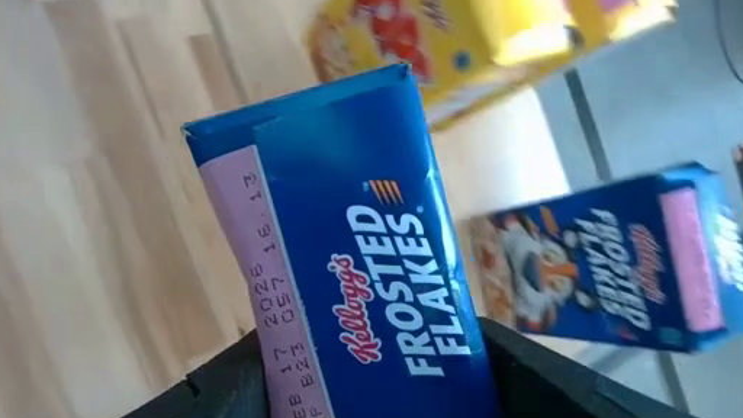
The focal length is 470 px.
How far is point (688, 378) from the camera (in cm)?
188.5
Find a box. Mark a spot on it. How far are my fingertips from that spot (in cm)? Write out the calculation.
Where the fingertips would meet: at (385, 336), depth ≈ 10.9 cm
Box: at (613, 261), depth ≈ 20.6 cm
Ahead = object depth - fingertip depth = 20.6 - 10.9 = 9.7 cm
Right of the fingertips ≈ 10.9 cm
Down from the fingertips ≈ -1.6 cm
Total distance = sqrt(ahead^2 + right^2 + down^2) = sqrt(9.7^2 + 10.9^2 + (-1.6)^2) = 14.7 cm
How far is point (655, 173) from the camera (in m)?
0.183
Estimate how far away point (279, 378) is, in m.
0.085
